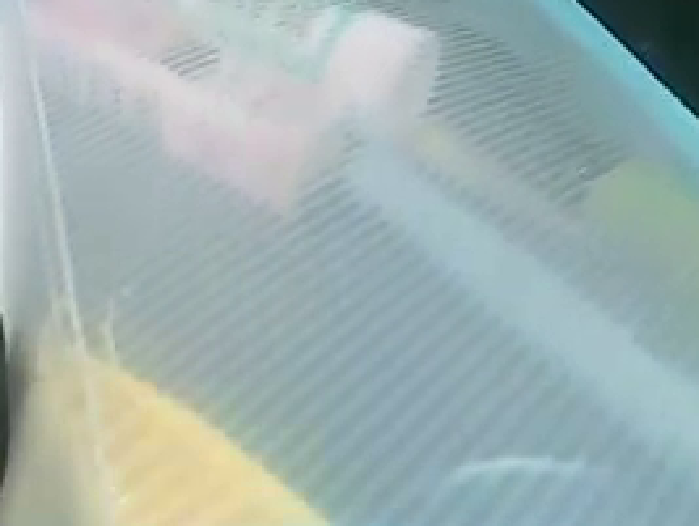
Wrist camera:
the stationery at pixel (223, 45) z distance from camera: 23.5 centimeters
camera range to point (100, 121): 22.0 centimeters
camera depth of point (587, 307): 22.8 centimeters
